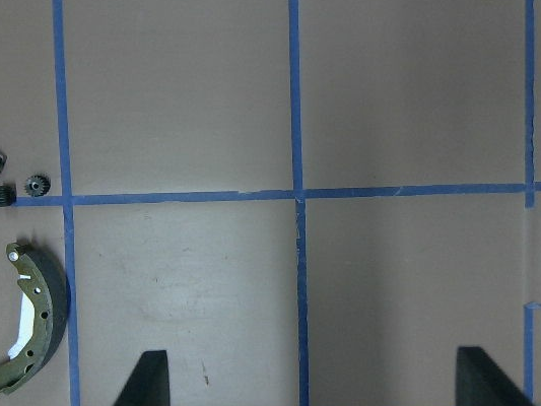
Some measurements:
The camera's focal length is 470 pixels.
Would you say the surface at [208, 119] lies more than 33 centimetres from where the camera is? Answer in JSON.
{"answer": true}
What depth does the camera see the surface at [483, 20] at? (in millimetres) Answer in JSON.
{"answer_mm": 480}
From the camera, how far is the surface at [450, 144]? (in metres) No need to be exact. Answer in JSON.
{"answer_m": 0.49}
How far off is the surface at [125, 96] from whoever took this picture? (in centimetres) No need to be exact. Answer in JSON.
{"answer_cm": 48}
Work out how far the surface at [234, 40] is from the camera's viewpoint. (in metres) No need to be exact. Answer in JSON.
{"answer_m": 0.48}
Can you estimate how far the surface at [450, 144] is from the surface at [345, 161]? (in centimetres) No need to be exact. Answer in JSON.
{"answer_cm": 11}
